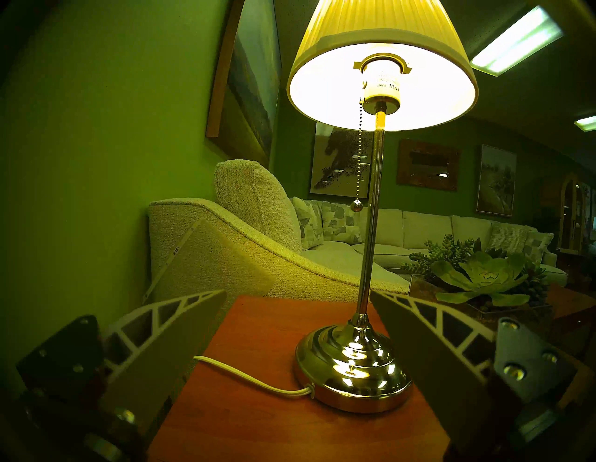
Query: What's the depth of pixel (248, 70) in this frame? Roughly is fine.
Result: 109 centimeters.
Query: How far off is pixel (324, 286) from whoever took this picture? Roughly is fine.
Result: 53 centimeters.
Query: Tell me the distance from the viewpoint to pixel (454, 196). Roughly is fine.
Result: 292 centimeters.
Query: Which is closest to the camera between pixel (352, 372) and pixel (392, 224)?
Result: Pixel (352, 372).
